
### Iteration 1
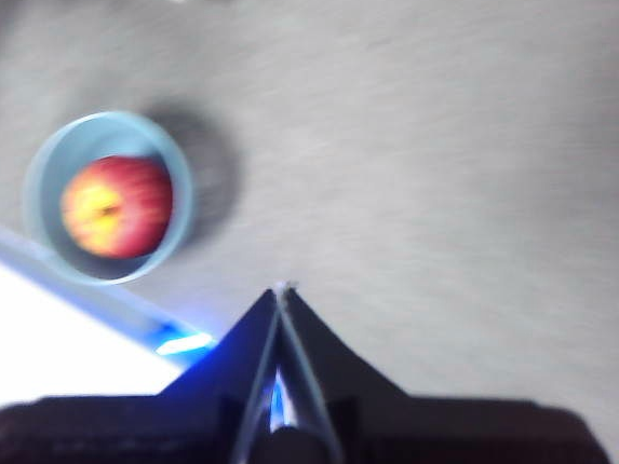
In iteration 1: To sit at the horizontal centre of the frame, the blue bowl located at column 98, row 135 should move right.
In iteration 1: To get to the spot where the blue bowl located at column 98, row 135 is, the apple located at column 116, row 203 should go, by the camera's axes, 27 millimeters to the left, 52 millimeters up and 42 millimeters forward.

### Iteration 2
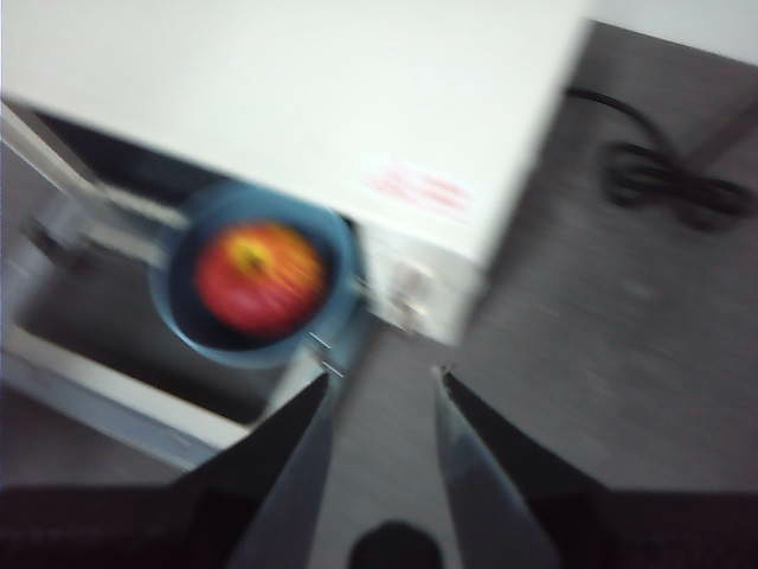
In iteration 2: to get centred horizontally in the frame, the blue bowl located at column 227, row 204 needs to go right.
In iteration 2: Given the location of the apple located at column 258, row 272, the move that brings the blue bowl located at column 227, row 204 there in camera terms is 22 millimeters to the right, 41 millimeters down and 17 millimeters back.
